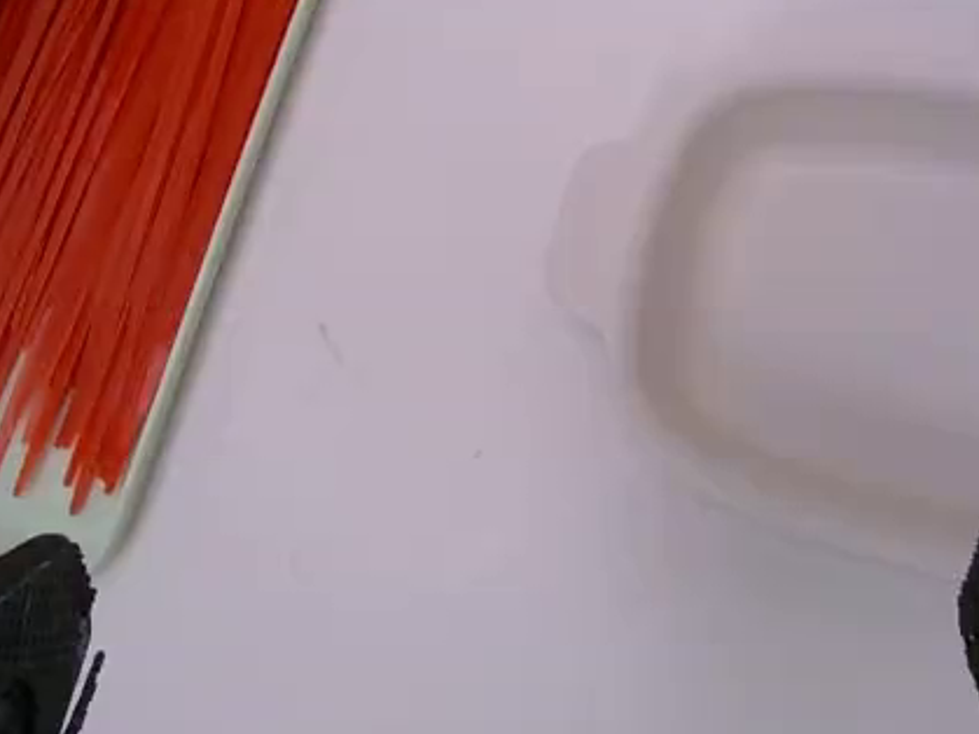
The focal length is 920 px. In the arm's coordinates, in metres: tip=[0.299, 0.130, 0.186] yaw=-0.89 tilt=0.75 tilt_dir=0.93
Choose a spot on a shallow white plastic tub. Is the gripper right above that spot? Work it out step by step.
Shallow white plastic tub: pixel (933, 302)
Going straight down, the gripper lands at: (681, 521)
Gap right in the picture: about 0.085 m
Gap up in the picture: about 0.069 m
Picture right, in the arm's axes = (cos(yaw), sin(yaw)) = (cos(-0.89), sin(-0.89)) = (0.629, -0.777)
Picture up, in the arm's axes = (-sin(yaw), cos(yaw)) = (0.777, 0.629)
Move = gap right * picture right + gap up * picture up = 0.085 * (0.629, -0.777) + 0.069 * (0.777, 0.629) = (0.107, -0.023) m
Goal = tip + move = (0.299, 0.130) + (0.107, -0.023) = (0.406, 0.107) m
Distance to move = sqrt(0.107^2 + (-0.023)^2) = 0.109 m
Lined up (within 0.02 m)? 0.109 >= 0.02, so no
